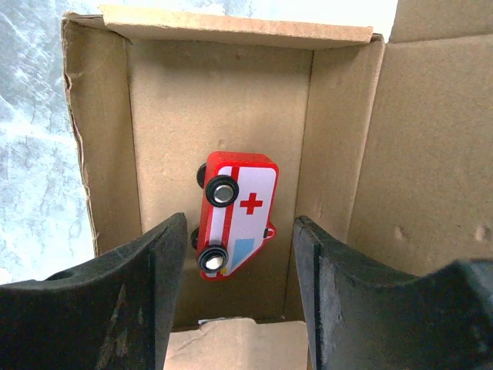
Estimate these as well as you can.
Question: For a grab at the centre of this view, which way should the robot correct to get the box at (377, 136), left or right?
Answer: right

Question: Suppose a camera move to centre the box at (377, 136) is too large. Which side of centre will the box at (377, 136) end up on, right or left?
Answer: left

